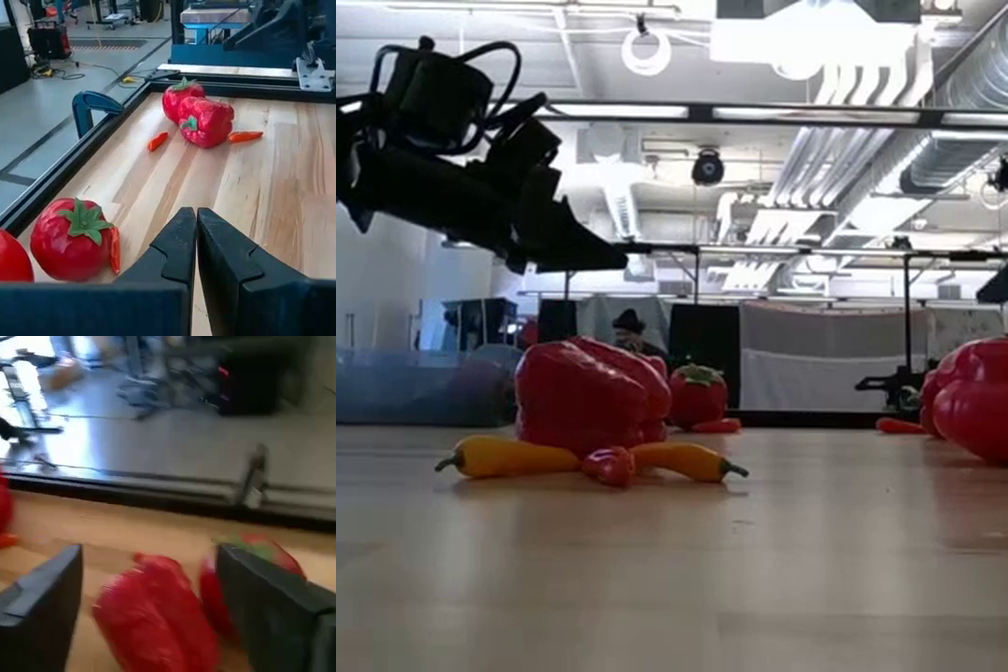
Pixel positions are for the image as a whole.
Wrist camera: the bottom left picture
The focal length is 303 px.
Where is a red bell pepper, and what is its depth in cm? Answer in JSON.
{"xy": [149, 617], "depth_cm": 17.3}
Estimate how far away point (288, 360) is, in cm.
238.6
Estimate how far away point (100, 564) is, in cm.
29.3
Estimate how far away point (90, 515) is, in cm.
36.3
